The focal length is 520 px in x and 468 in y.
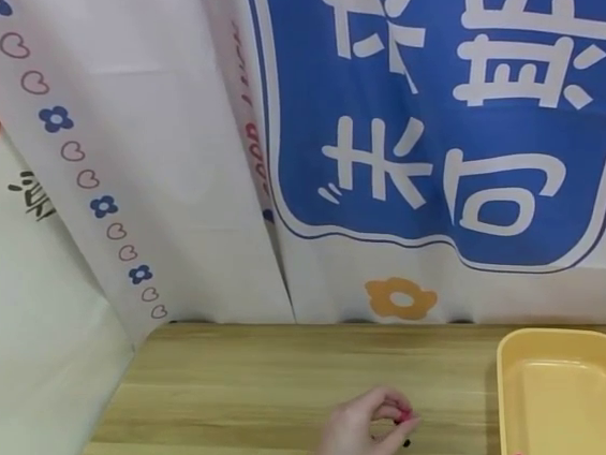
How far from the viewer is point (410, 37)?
42.4 centimetres

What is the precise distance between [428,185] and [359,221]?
11.3 centimetres

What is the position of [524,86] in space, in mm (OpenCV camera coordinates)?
(203, -144, 451)

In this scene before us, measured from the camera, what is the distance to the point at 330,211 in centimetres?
65.2

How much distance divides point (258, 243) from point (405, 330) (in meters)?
0.269

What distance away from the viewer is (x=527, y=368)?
0.636 metres

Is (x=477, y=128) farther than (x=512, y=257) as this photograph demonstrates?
No

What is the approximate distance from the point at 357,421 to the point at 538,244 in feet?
0.983

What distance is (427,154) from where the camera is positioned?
1.766ft

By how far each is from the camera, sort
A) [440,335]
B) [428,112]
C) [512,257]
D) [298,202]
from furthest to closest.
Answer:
[440,335] → [298,202] → [512,257] → [428,112]

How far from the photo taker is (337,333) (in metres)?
0.784

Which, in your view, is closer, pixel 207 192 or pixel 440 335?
pixel 207 192

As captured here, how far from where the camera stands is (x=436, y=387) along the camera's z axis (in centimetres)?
67.0

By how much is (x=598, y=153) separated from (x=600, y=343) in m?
0.292

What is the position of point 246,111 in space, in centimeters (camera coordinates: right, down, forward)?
(-6.2, -14.5, 59.9)

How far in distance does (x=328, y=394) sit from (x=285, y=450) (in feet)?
0.309

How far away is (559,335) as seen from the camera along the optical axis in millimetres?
624

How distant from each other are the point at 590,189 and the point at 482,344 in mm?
315

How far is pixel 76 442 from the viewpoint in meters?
0.686

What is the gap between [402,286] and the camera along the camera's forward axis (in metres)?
0.707

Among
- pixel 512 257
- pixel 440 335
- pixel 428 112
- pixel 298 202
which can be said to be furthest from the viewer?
pixel 440 335

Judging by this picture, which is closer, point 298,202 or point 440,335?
point 298,202

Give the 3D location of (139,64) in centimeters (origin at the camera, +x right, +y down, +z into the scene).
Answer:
(-15.3, -17.1, 51.7)
